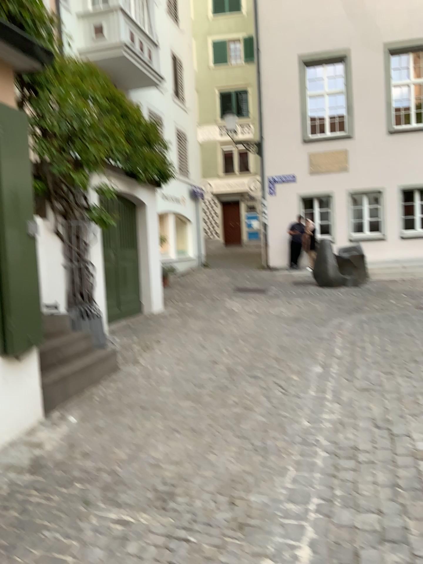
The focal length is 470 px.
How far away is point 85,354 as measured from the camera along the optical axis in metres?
4.50

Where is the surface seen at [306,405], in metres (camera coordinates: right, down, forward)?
(0.78, 1.04, 3.93)

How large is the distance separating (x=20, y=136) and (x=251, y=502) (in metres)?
2.73

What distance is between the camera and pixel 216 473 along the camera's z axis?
2.85m

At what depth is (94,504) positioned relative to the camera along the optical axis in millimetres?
2531

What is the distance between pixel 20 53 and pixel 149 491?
9.57ft

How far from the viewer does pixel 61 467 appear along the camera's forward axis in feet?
9.54

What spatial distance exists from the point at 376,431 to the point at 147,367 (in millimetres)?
2377

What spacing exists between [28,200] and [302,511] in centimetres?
262

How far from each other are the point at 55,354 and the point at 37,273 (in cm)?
99

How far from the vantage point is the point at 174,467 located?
2914mm

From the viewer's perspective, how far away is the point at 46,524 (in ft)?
7.81

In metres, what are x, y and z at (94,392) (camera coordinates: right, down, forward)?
(-1.03, 0.98, 4.12)

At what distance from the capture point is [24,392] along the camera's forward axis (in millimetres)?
3428

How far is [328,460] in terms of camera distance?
2992 millimetres

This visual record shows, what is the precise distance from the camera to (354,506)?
248 cm

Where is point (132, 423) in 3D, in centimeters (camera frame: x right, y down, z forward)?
(-60, 107, 354)

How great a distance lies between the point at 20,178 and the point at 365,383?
3.38m
